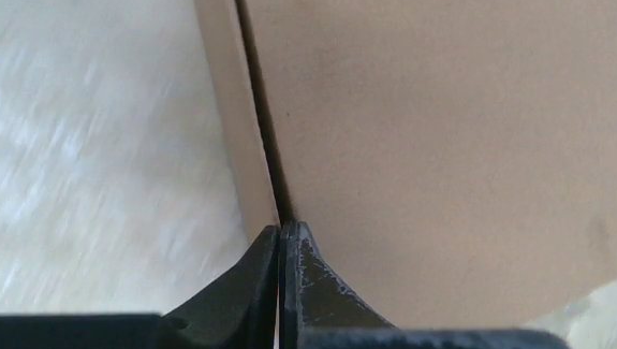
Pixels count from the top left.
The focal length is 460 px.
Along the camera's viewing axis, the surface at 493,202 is 17.6 centimetres out.
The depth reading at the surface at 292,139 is 14.3 centimetres.
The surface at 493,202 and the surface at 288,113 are 8.9 centimetres apart.
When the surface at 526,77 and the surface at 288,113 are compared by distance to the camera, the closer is the surface at 288,113.
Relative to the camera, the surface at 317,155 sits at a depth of 14.7 centimetres.
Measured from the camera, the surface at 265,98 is 13.9 centimetres away.
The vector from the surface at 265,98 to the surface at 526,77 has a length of 10.5 centimetres.
